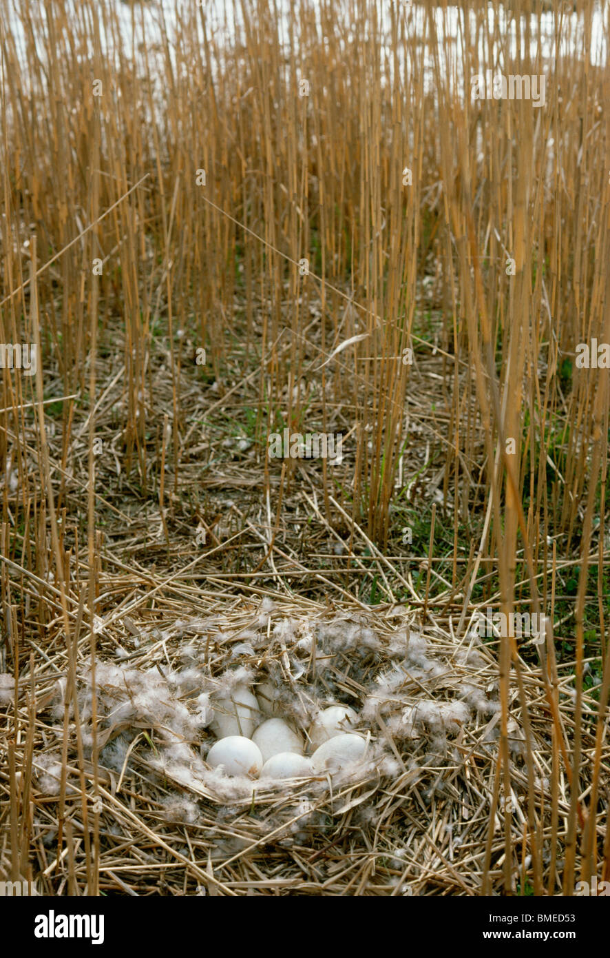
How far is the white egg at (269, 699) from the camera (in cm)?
135.6
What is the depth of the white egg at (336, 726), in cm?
127.4
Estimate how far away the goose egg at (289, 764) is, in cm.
119.1
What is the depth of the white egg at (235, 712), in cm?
131.6
